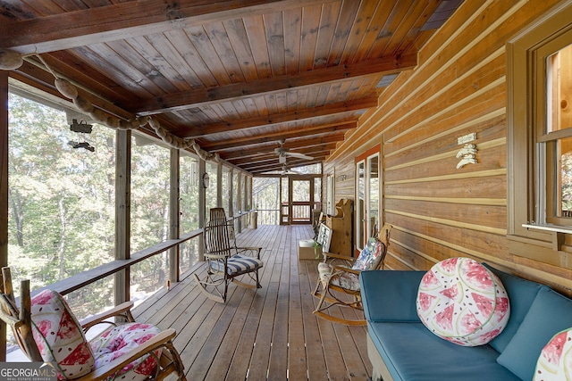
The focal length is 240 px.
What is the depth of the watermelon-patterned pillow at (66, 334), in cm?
106.9
